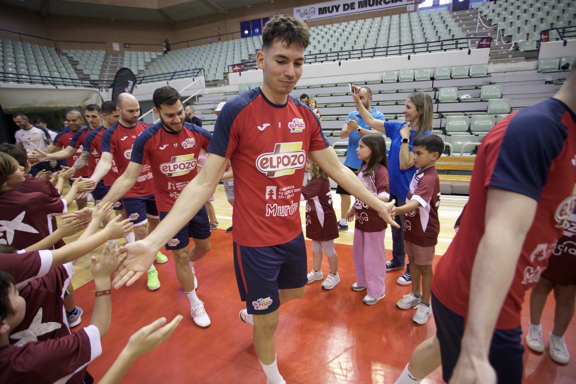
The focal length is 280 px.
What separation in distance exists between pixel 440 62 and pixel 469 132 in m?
3.95

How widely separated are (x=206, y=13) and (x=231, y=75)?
879cm

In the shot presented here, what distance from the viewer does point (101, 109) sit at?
417 centimetres

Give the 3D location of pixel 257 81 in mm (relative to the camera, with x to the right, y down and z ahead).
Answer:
(-1365, -4969, 12758)

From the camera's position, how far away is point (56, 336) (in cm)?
146

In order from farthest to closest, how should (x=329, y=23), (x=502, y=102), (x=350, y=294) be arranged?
(x=329, y=23), (x=502, y=102), (x=350, y=294)

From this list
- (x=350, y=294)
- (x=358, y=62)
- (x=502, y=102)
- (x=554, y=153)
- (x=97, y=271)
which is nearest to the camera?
(x=554, y=153)

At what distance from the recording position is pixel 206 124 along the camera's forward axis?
1104 centimetres

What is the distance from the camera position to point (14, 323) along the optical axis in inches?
45.1

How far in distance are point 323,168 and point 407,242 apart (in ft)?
3.89

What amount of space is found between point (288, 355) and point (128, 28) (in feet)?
75.8

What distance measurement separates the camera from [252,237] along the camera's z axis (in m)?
1.61

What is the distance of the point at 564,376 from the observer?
1.87 m

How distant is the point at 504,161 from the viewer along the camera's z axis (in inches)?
30.1

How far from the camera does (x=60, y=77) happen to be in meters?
11.6

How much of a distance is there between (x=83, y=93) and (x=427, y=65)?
550 inches

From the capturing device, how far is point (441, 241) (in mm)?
3875

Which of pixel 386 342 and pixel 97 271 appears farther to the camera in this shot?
pixel 386 342

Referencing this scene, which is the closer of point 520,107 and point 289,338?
point 289,338

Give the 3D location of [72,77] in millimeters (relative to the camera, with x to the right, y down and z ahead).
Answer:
(-11157, -5932, 14695)

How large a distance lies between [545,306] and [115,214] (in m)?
5.82

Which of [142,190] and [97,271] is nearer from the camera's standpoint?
[97,271]

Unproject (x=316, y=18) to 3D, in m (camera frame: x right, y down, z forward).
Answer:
(1.67, -10.22, 16.73)
